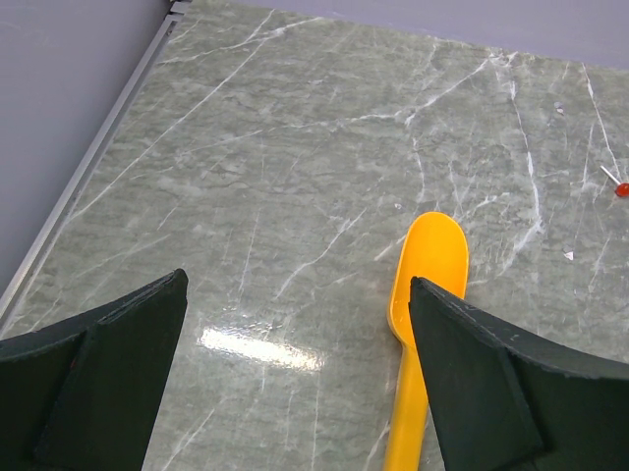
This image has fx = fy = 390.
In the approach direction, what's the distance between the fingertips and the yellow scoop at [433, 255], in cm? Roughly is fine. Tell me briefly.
The axial distance from the jaws to the yellow scoop at [433, 255] is 11 cm.
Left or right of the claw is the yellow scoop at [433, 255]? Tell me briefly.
To center on the yellow scoop at [433, 255], the arm must translate right.
